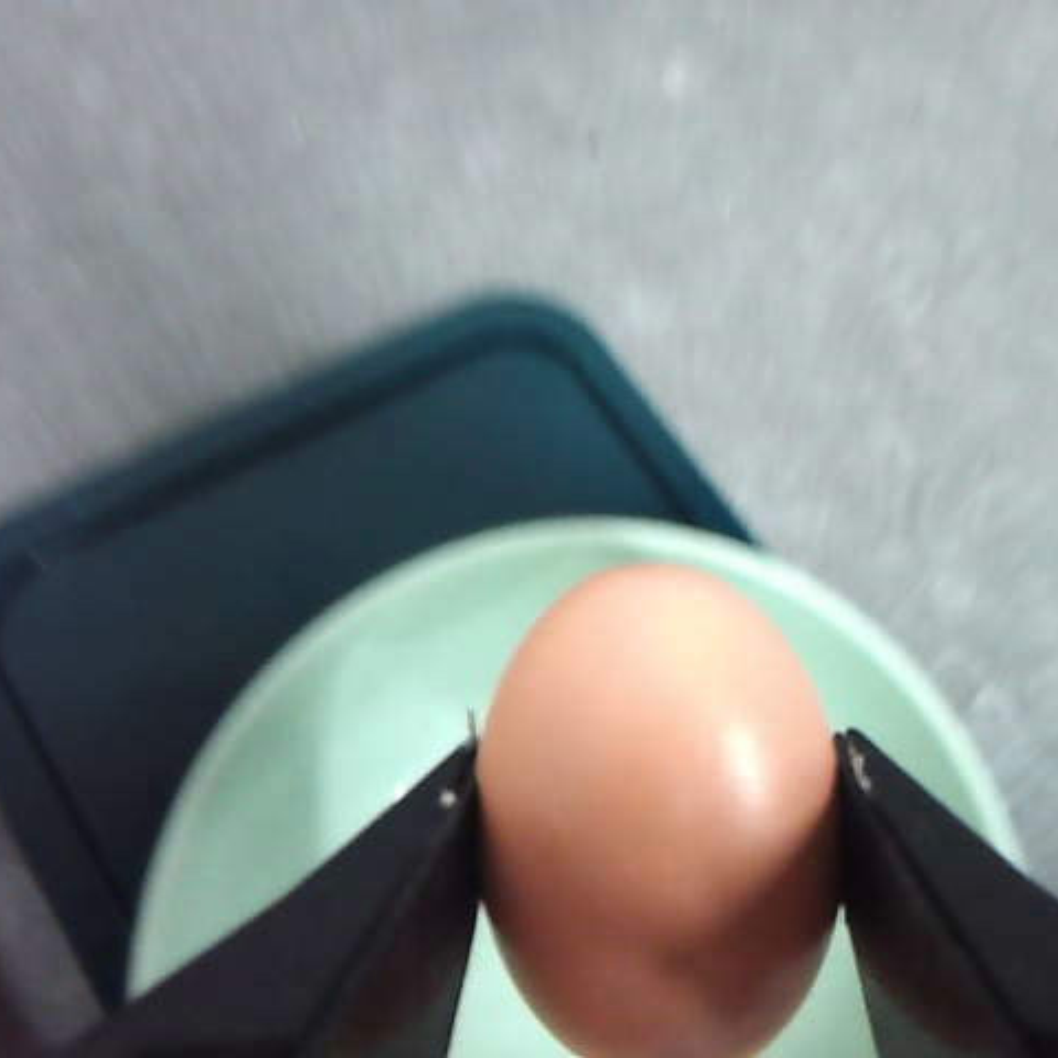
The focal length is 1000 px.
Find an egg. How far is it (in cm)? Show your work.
Position in the image: (657, 761)
Edges: (481, 811), (836, 811)
Apparent span = 836 - 481 = 355 px
True span ≈ 3.8 cm
Distance from the camera = focal length × true span / apparent span = 1000 × 3.8 / 355 = 10.7 cm
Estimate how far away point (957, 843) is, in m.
0.10
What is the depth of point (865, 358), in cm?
28.4
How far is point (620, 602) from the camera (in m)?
0.11
